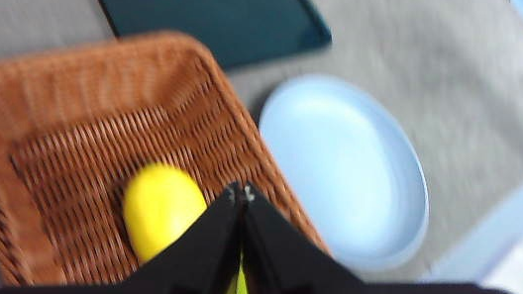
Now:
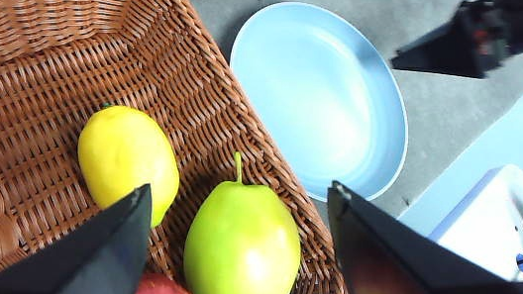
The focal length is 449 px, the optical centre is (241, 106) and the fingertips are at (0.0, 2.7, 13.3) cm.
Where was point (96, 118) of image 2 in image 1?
[141, 176]
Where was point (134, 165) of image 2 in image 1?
[173, 220]
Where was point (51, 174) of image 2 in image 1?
[95, 227]
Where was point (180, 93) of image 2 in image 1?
[214, 156]
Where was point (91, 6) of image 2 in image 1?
[140, 80]
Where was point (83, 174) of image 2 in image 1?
[127, 227]
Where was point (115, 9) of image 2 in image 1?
[160, 83]
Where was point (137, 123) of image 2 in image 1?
[177, 180]
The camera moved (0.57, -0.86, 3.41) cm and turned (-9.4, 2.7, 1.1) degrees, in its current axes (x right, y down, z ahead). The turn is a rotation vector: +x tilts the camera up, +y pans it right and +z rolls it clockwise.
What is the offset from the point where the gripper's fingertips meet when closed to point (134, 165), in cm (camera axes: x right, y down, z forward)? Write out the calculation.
Match in image 1: (173, 220)
Lens distortion: small
Corrected for the turn = (173, 220) rotated by (9.4, -2.7, -1.1) degrees = (155, 146)
Parallax in x = 155 - 134 = 21 px
Pixels from centre = 155 - 241 = -86 px
Depth = (focal length * move right - pixels from centre * move ahead) / parallax = (449 * 0.57 - (-86) * 3.41) / 21 = (255.93 - (-293.26)) / 21 = 549.19 / 21 = 26.2 cm
Right of the camera = (x - centre x) * depth / focal length = (134 - 241) * 26.2 / 449 = -6.2 cm
Down from the camera = (y - centre y) * depth / focal length = (165 - 106) * 26.2 / 449 = 3.4 cm
Offset = (right, down, depth) - fingertips = (-6.2, 3.4, 26.2) - (0.0, 2.7, 13.3) = (-6.2, 0.7, 12.9) cm
If I closed now, would that point be between the fingertips? no
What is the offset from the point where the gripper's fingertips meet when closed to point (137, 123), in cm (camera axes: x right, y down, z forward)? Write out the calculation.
Match in image 1: (177, 180)
Lens distortion: small
Corrected for the turn = (177, 180) rotated by (9.4, -2.7, -1.1) degrees = (157, 107)
Parallax in x = 157 - 137 = 20 px
Pixels from centre = 157 - 241 = -84 px
Depth = (focal length * move right - pixels from centre * move ahead) / parallax = (449 * 0.57 - (-84) * 3.41) / 20 = (255.93 - (-286.44)) / 20 = 542.37 / 20 = 27.1 cm
Right of the camera = (x - centre x) * depth / focal length = (137 - 241) * 27.1 / 449 = -6.3 cm
Down from the camera = (y - centre y) * depth / focal length = (123 - 106) * 27.1 / 449 = 1.0 cm
Offset = (right, down, depth) - fingertips = (-6.3, 1.0, 27.1) - (0.0, 2.7, 13.3) = (-6.3, -1.7, 13.8) cm
If I closed now, would that point be between the fingertips? no
